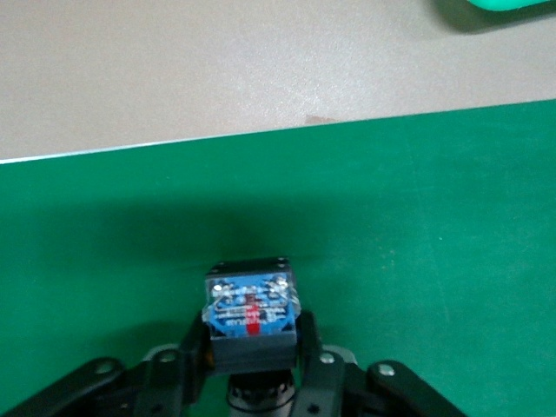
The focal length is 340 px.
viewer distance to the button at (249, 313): 129 mm
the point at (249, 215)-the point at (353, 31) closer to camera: the point at (249, 215)
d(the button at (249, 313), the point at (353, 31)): 173 mm
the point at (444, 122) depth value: 139 mm
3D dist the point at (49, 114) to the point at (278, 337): 194 mm
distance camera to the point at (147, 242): 143 mm
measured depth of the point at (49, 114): 205 mm
